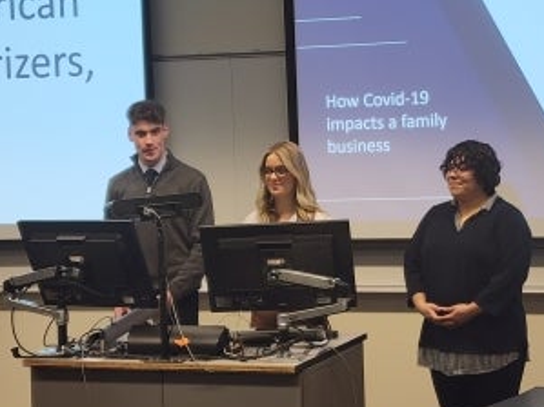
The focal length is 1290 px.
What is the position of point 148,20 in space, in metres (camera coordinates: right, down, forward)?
(-0.63, -0.93, 6.58)

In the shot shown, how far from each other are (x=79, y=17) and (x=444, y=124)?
79.5 inches

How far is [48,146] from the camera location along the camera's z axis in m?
6.82

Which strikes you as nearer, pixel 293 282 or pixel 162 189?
pixel 293 282

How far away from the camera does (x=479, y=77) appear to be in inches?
239

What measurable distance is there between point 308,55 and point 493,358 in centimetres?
215

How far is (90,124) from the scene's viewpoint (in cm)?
673

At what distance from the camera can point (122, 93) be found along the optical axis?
6.66 meters

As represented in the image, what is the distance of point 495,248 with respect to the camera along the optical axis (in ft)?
15.5

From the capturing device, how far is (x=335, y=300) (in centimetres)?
456

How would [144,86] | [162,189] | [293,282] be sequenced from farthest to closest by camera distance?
[144,86] > [162,189] > [293,282]

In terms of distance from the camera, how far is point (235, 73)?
258 inches

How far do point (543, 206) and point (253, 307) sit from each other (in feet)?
6.41

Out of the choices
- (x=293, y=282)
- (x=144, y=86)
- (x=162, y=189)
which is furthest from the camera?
(x=144, y=86)

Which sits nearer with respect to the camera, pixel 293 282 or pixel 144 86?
pixel 293 282

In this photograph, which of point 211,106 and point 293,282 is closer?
point 293,282

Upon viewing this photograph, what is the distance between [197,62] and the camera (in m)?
6.62

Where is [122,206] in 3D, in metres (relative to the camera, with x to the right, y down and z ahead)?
(-0.56, 0.01, 4.93)

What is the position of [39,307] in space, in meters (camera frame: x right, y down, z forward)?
(-0.84, 0.38, 4.72)

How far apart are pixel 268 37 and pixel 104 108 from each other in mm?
936

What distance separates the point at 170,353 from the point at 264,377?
15.2 inches

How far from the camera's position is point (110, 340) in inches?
188

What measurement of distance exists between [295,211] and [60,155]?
2194 mm
